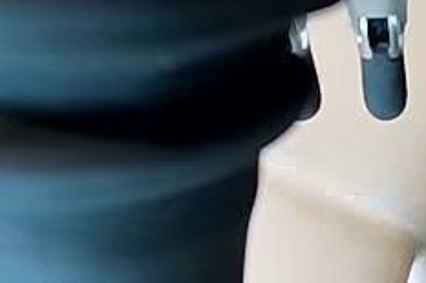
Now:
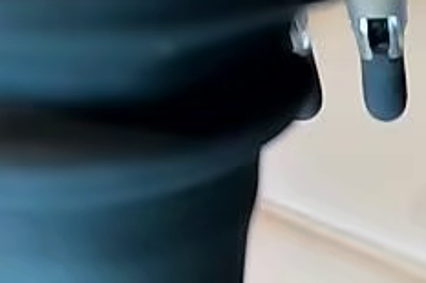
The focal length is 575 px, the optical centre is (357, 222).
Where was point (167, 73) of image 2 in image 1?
on the gripper
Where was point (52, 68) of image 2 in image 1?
on the gripper
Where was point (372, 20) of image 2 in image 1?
on the gripper
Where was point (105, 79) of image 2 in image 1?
on the gripper
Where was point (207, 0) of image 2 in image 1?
on the gripper
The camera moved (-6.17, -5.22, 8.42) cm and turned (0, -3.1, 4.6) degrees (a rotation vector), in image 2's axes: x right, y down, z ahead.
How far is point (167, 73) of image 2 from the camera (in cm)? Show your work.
In image 1: it moves with the camera, so can't triangulate
Depth by eye ≈ 5.1 cm
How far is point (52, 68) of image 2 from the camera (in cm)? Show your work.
In image 1: it moves with the camera, so can't triangulate
Depth by eye ≈ 4.8 cm
